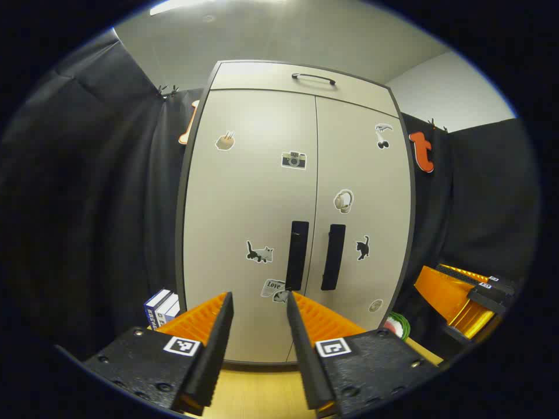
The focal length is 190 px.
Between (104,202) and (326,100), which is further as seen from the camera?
(104,202)

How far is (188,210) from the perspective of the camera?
324mm

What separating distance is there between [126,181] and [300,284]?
774 mm

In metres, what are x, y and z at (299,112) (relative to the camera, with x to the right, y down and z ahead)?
(0.047, -0.238, 0.353)

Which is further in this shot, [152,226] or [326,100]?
[152,226]

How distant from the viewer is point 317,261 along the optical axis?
348mm

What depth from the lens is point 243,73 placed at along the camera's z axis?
0.345m

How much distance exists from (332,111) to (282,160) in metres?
0.191

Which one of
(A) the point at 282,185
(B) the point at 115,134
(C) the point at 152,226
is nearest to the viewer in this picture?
(A) the point at 282,185

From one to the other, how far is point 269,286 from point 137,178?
759mm

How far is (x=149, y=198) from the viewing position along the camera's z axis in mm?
711

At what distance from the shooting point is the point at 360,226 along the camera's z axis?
35.8 centimetres

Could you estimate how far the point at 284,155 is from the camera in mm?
346

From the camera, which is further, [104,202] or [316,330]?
[104,202]

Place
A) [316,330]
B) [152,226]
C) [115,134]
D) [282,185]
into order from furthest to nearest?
[152,226]
[115,134]
[282,185]
[316,330]

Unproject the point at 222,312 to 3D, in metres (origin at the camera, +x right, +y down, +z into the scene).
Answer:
(-0.037, 0.078, 0.102)

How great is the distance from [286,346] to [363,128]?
62.4cm

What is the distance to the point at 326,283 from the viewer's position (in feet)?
1.028

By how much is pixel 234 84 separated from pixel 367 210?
17.49 inches

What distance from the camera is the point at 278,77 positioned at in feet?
1.157

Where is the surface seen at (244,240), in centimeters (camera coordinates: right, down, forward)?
(-6.5, 6.4, 33.5)

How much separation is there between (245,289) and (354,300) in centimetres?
24.9

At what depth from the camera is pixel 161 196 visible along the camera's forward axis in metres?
0.720
